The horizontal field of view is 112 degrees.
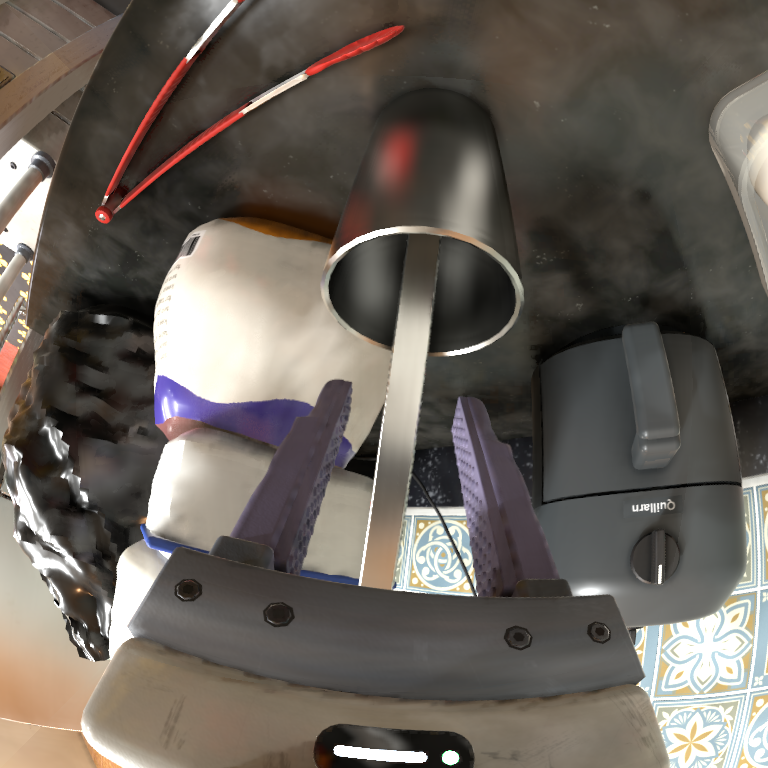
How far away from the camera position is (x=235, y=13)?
0.133 meters

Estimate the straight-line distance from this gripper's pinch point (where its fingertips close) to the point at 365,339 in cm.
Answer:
3.6

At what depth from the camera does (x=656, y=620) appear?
21.6cm

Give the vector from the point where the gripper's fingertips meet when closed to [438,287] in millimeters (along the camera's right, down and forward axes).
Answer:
(20, -60, 32)

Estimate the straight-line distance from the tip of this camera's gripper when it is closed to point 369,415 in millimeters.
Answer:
110

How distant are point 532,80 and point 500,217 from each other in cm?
11.2

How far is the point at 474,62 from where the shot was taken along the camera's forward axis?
155mm

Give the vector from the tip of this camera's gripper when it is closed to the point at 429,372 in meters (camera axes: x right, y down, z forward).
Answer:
(0.047, -0.023, 0.306)

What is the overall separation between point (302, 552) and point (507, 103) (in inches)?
9.24

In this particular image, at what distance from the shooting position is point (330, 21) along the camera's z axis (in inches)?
5.55

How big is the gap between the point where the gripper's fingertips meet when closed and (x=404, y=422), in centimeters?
0.8

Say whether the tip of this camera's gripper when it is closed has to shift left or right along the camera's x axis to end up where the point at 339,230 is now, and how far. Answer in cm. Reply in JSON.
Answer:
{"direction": "left", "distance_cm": 2.5}

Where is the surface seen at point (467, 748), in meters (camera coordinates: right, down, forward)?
(0.010, 0.044, 0.032)

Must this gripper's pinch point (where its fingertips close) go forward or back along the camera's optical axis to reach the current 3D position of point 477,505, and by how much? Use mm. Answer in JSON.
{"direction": "back", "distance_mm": 64}

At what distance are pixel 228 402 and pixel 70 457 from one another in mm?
227

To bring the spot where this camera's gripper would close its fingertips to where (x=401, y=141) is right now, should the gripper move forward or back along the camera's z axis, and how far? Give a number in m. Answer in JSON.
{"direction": "back", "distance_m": 0.021}

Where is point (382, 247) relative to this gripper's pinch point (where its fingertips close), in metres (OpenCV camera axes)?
(-0.009, -0.083, 0.034)

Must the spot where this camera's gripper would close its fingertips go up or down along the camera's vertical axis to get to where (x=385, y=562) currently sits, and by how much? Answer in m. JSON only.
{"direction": "down", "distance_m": 0.073}

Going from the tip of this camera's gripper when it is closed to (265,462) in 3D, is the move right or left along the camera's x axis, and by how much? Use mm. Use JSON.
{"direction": "left", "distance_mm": 80}

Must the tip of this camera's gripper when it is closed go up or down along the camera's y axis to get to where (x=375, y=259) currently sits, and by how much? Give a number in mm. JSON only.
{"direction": "up", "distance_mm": 74}
